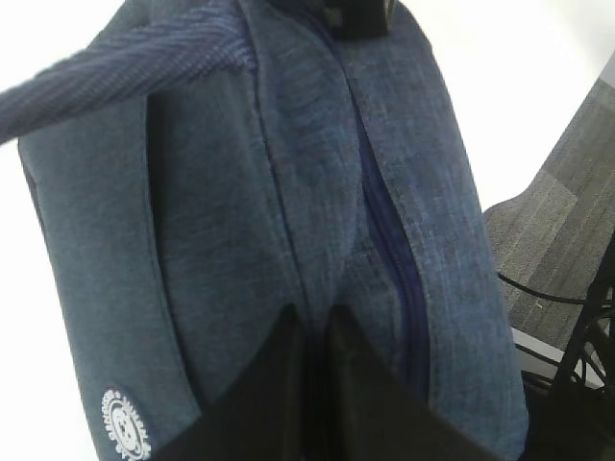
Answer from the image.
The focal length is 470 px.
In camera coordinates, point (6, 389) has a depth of 13.8 inches.
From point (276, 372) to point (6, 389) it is 14.1 inches.
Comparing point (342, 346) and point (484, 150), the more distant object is point (484, 150).
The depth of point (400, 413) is 2.9 inches.
